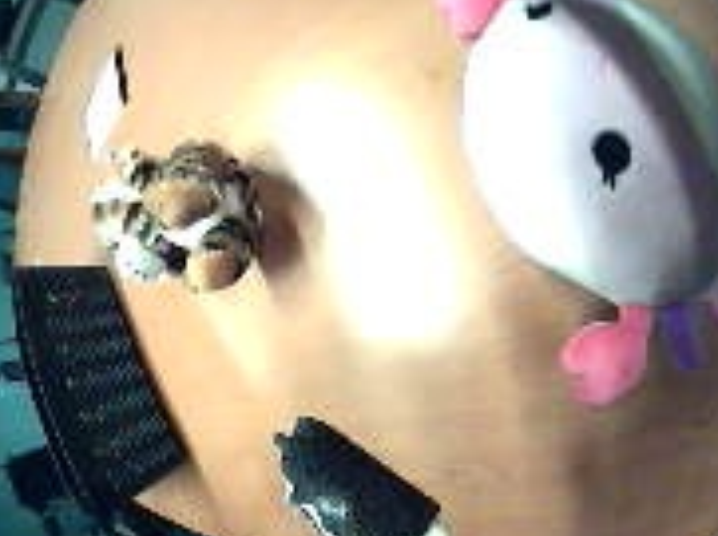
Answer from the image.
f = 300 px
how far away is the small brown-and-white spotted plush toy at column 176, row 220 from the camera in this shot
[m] The small brown-and-white spotted plush toy at column 176, row 220 sits about 0.131 metres away.
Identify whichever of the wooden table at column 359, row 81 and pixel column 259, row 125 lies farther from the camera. Pixel column 259, row 125 is farther.
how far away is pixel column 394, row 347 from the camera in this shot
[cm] I'd say 17.8 centimetres.
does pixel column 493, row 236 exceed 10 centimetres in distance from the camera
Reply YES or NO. YES.
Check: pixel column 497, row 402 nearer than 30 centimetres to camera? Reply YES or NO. YES.
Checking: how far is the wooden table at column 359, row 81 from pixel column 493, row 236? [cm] Looks like 12.2 centimetres.
